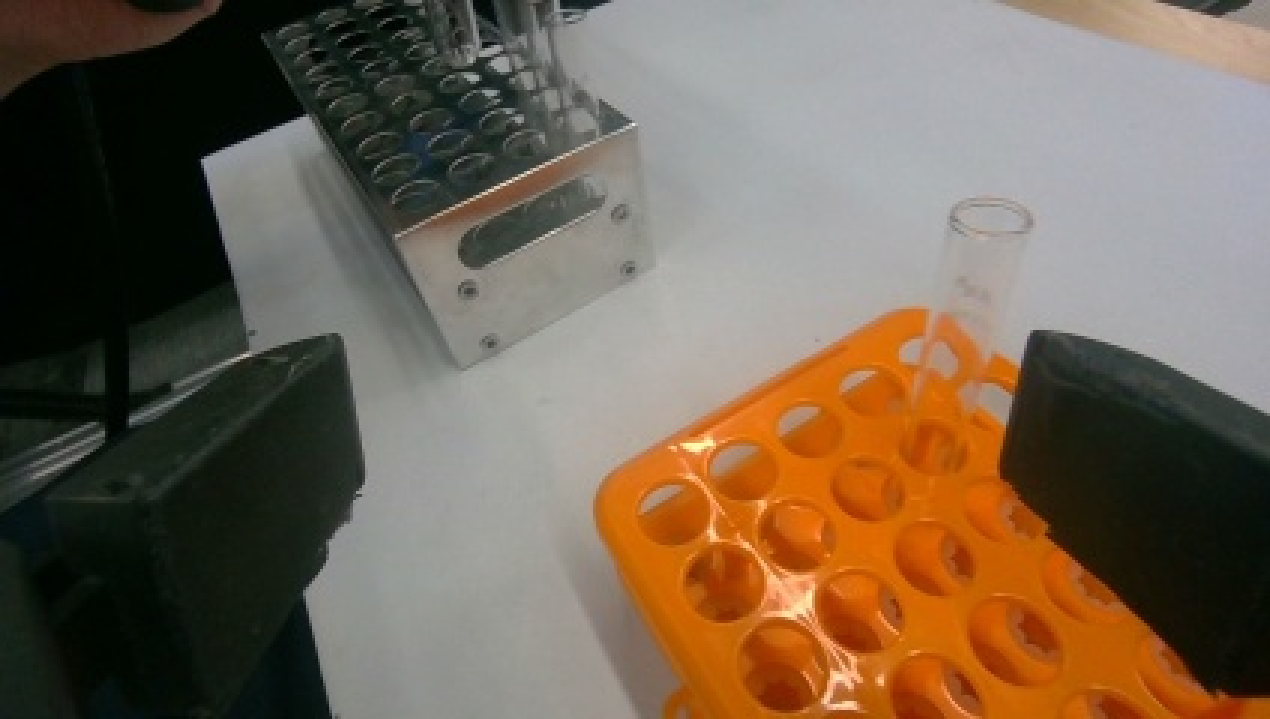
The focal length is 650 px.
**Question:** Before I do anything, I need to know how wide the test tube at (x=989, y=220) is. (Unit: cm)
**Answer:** 1.5

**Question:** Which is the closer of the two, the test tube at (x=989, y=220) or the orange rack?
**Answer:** test tube

